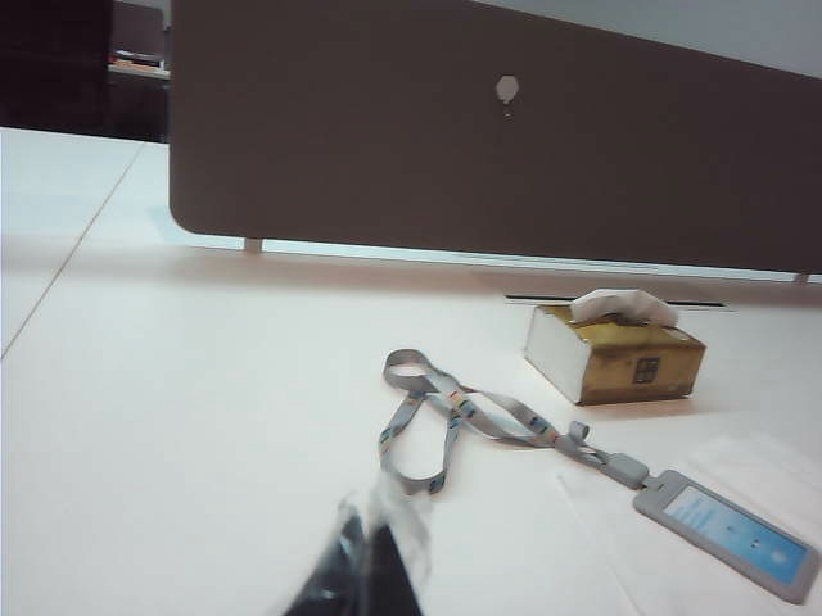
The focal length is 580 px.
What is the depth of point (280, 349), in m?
0.541
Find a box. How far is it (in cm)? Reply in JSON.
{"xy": [618, 362], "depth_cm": 52.9}
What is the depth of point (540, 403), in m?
0.526
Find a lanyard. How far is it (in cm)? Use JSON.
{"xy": [450, 417], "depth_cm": 47.0}
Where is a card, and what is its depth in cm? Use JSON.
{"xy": [727, 535], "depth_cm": 39.1}
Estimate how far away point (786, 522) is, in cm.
41.8
